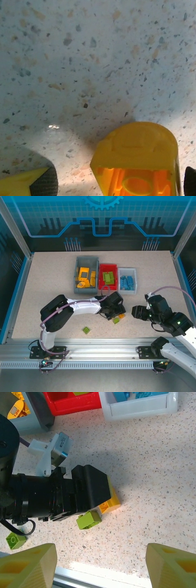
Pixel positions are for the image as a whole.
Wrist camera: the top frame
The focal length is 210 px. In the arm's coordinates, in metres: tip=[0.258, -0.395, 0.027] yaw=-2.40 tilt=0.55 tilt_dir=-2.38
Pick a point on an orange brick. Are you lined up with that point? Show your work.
Orange brick: at (136, 175)
Going straight down, the gripper lands at: (120, 179)
Error right in the picture: about 0.000 m
Error up in the picture: about 0.012 m
Picture right, in the arm's axes = (cos(yaw), sin(yaw)) = (cos(-2.40), sin(-2.40)) = (-0.737, -0.675)
Picture up, in the arm's axes = (-sin(yaw), cos(yaw)) = (0.675, -0.737)
Move = error right * picture right + error up * picture up = 0.000 * (-0.737, -0.675) + 0.012 * (0.675, -0.737) = (0.008, -0.009) m
Goal = tip + move = (0.258, -0.395) + (0.008, -0.009) = (0.266, -0.404) m
Distance to move = sqrt(0.008^2 + (-0.009)^2) = 0.012 m
Lined up (within 0.02 m)? 0.012 < 0.02, so yes
